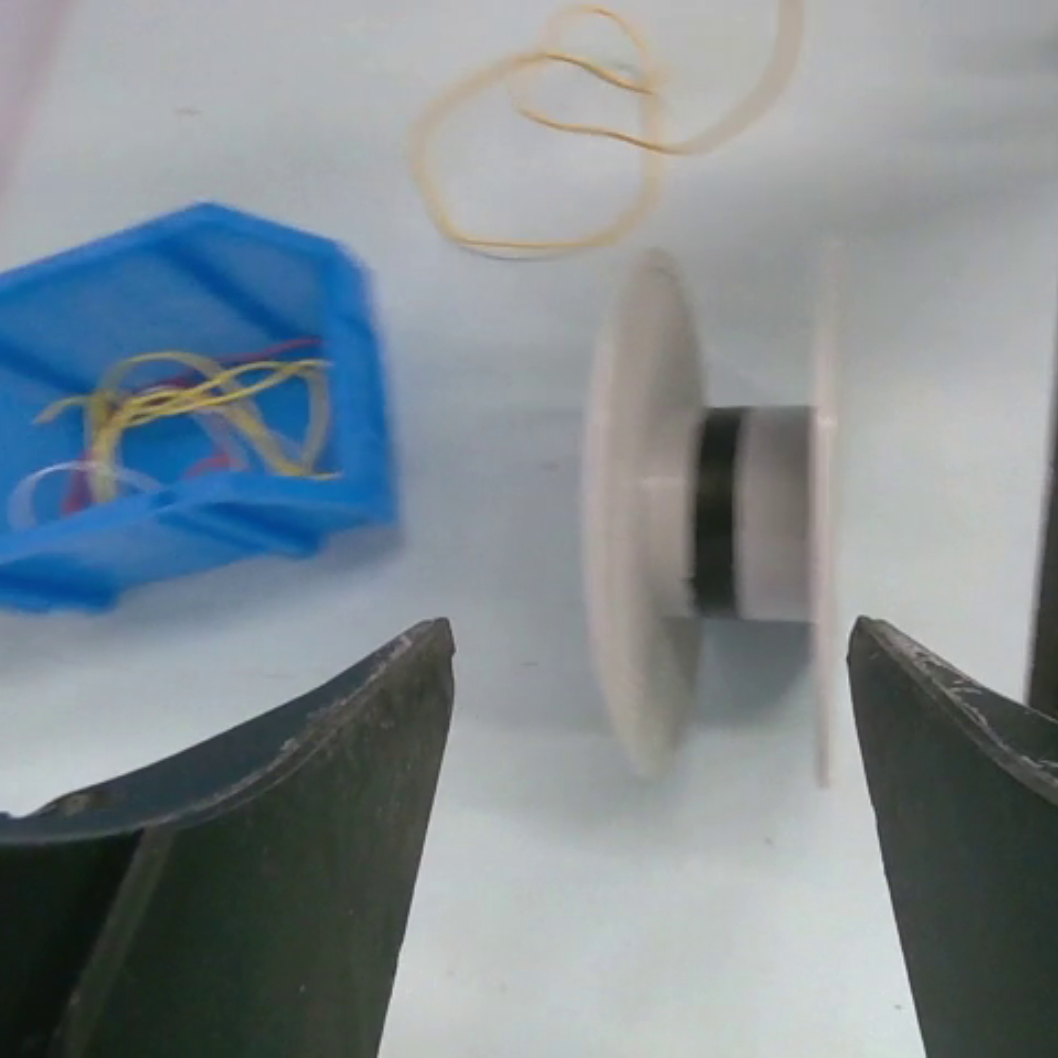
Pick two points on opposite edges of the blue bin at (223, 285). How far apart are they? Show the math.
True size ≈ 17.4 cm
Edge pixels: (104, 238), (191, 571)
Apparent size = √((191 - 104)² + (571 - 238)²) = 344 px
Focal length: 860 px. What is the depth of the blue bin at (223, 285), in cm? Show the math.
Depth = focal length · true size / apparent size = 860 · 17.4 / 344 = 43.5 cm
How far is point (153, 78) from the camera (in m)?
0.60
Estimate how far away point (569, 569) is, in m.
0.45
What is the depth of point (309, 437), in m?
0.49
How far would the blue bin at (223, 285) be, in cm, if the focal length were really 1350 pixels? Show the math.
Depth = focal length · true size / apparent size = 1350 · 17.4 / 344 = 68.3 cm
